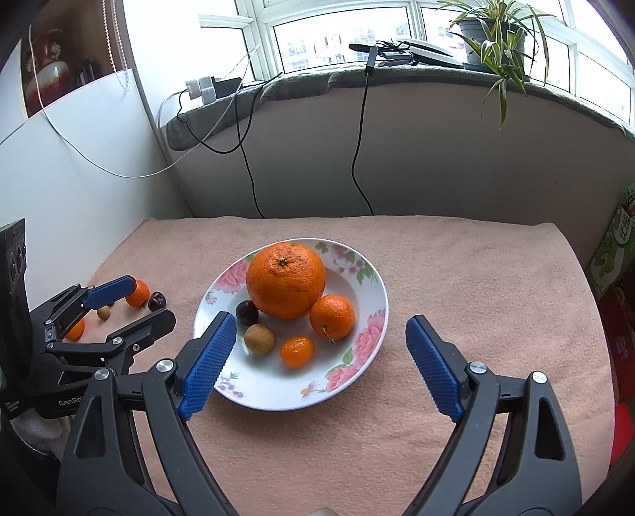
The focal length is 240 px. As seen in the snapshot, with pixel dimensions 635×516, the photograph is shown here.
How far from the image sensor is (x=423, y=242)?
10.51 inches

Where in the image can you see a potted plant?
[492,35]

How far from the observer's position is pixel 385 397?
0.508ft

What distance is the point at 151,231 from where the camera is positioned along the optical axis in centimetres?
43.4

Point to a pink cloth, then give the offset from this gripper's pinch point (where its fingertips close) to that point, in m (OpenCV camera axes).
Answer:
(456, 278), offset (0.139, -0.009, 0.092)

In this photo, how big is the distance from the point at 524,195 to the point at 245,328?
51.5 cm

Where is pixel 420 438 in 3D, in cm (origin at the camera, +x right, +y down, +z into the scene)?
(7.1, 13.1, 12.3)

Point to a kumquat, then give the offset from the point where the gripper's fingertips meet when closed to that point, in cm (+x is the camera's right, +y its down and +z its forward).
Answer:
(297, 351), offset (-1.8, 4.1, 4.7)

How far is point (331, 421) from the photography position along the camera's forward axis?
14.8 cm

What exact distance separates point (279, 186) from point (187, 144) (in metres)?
0.25

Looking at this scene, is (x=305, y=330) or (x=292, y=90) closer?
(x=305, y=330)

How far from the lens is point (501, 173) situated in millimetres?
333

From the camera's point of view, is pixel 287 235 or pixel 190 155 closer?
pixel 287 235

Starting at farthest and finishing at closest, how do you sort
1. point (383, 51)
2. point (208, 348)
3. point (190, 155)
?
point (190, 155)
point (383, 51)
point (208, 348)

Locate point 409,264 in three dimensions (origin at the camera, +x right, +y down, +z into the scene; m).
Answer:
(0.096, 0.015, 0.247)

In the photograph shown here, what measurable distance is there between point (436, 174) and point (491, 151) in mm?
115

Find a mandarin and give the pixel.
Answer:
(139, 293)

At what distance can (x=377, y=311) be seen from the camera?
185 millimetres

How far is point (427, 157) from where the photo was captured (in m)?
0.36

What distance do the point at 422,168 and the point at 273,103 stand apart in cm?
28.2

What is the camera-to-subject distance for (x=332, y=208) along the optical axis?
479 mm

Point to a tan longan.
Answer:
(260, 337)

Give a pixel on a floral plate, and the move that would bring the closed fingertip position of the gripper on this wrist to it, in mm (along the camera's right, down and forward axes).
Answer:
(366, 296), offset (40, 2, 74)
